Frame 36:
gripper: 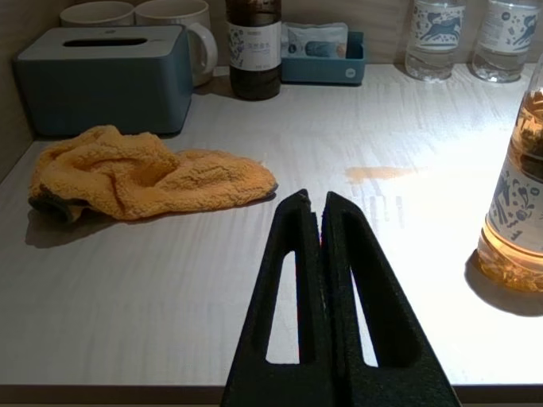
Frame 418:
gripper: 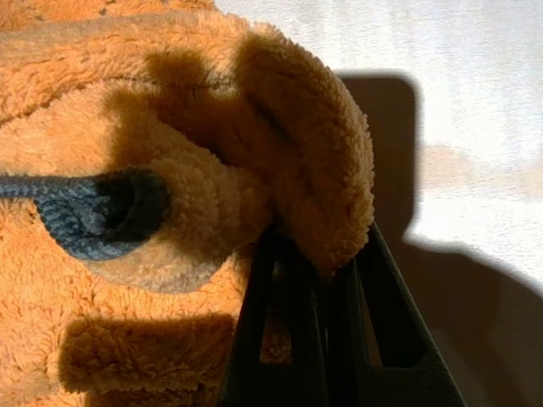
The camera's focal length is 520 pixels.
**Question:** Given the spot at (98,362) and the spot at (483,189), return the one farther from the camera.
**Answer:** the spot at (483,189)

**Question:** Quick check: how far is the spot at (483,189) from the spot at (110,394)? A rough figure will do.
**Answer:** approx. 0.12 metres

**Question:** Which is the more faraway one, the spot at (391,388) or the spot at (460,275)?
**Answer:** the spot at (460,275)

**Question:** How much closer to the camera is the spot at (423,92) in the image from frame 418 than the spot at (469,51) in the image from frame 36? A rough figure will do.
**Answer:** 0.56 metres

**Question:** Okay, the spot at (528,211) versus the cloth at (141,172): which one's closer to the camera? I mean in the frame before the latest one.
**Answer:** the spot at (528,211)

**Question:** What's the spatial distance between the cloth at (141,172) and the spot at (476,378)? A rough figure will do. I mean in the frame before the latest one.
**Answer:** approx. 0.31 metres

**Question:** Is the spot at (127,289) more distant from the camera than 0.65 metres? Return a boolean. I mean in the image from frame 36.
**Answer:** false

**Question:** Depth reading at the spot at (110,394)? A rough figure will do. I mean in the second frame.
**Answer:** approx. 0.12 metres

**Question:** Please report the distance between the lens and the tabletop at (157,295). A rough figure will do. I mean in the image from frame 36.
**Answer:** approx. 0.38 metres

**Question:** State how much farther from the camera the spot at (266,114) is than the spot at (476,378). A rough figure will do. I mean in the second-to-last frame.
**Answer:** approx. 0.30 metres

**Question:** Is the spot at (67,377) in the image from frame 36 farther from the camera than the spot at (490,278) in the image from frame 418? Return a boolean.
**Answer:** true

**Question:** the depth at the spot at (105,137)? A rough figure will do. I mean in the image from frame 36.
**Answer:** approx. 0.44 metres

